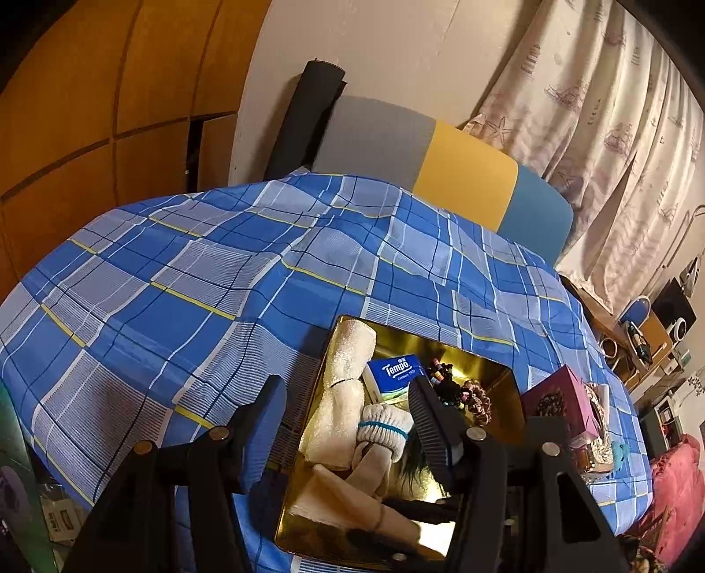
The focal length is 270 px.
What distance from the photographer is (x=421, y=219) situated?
678mm

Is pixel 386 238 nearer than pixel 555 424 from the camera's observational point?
No

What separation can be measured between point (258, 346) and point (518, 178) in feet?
3.61

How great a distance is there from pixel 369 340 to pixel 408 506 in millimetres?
192

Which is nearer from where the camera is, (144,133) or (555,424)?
(555,424)

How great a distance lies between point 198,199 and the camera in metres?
0.58

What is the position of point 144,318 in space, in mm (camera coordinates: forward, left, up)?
(294, 274, -16)

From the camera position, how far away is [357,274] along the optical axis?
492mm

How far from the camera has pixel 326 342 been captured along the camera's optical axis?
0.36 meters

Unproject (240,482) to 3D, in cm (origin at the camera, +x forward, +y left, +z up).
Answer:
(6.3, 3.1, -5.1)

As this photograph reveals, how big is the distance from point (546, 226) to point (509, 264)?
37.8 cm

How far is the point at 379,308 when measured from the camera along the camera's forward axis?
1.439 feet

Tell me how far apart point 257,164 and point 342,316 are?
120.9 centimetres

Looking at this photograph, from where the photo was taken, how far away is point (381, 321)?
416 mm

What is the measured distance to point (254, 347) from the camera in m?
0.31

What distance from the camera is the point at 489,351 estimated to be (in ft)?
1.46

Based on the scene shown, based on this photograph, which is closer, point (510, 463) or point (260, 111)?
point (510, 463)

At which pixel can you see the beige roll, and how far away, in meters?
[353,507], 0.160 meters
